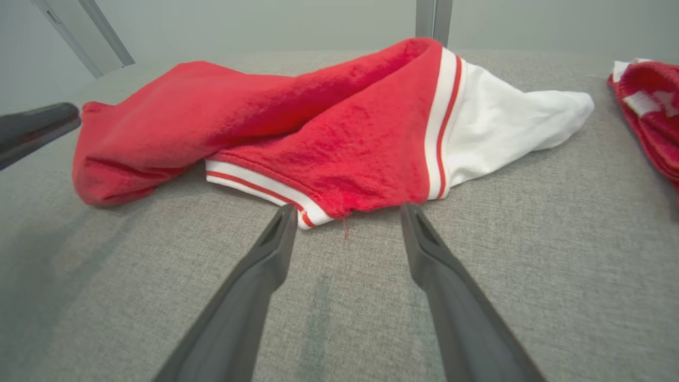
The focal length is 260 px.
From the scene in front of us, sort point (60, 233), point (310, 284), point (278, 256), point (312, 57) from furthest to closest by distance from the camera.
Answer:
point (312, 57) > point (60, 233) > point (310, 284) > point (278, 256)

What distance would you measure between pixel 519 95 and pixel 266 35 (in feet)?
2.249

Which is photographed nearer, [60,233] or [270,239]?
[270,239]

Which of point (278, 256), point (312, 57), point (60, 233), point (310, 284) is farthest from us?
point (312, 57)

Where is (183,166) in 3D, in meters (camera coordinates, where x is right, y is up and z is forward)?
(-0.103, 0.015, 0.173)

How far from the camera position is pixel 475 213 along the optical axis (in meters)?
0.143

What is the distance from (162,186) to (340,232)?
0.149m

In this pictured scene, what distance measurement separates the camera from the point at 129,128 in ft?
0.573

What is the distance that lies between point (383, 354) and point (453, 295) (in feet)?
0.204

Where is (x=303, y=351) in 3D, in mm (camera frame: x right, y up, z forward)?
(-16, -73, 116)

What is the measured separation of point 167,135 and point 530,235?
213 millimetres

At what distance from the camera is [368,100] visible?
5.87 inches

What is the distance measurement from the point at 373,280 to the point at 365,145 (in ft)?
0.234

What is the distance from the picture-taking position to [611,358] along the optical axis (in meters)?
0.095

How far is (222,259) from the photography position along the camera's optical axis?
152mm

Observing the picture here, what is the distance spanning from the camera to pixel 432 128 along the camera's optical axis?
0.146m

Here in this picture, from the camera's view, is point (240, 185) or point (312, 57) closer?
point (240, 185)

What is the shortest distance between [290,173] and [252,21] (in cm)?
67.1

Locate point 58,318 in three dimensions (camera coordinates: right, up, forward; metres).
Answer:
(-0.175, -0.080, 0.153)

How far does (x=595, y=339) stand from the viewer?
100 millimetres

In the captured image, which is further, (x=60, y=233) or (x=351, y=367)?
(x=60, y=233)

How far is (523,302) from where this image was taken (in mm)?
113

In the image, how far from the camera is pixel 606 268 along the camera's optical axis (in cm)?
11.5
